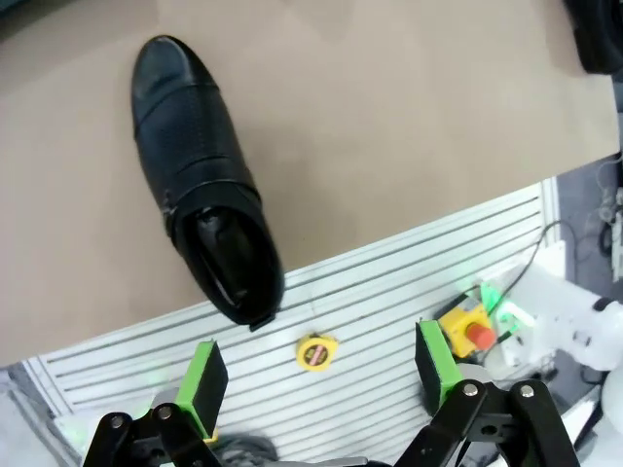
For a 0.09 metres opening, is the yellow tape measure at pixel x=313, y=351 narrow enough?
Yes
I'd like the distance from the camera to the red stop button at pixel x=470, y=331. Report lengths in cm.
Approximately 52.5 centimetres
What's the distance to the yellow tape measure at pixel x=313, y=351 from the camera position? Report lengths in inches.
Approximately 20.9 inches
